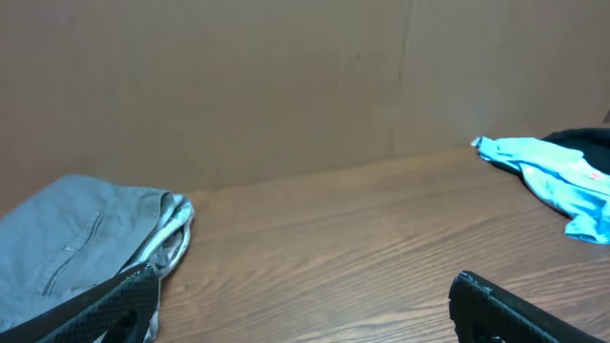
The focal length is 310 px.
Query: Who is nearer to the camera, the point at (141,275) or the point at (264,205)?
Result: the point at (141,275)
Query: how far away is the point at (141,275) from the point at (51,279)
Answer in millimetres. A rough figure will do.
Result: roughly 413 mm
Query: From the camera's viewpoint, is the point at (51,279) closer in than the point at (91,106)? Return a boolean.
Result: true
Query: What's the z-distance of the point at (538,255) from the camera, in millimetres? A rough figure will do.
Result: roughly 466 mm
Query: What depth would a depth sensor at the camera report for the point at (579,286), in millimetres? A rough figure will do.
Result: roughly 417 mm
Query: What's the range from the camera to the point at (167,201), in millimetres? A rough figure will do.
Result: roughly 459 mm
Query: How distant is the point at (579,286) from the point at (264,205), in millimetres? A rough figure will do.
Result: roughly 497 mm
